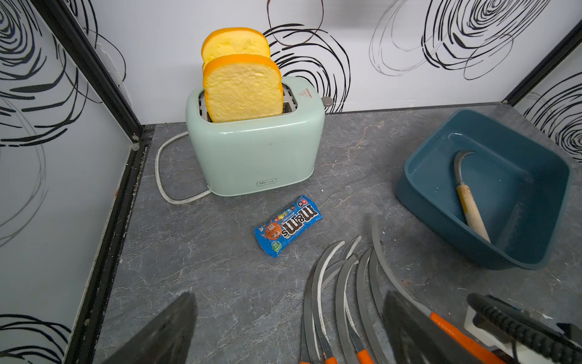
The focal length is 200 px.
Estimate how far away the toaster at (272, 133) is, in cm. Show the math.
Real size ≈ 20.5 cm
Opposite edges: (193, 145), (322, 127)
Size in pixels = √((322 − 193)² + (145 − 127)²) = 130 px
Distance = focal length × real size ÷ size in pixels = 200 × 20.5 ÷ 130 = 31.5 cm
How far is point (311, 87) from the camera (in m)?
0.36
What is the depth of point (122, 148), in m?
0.49
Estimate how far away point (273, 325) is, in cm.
30.3
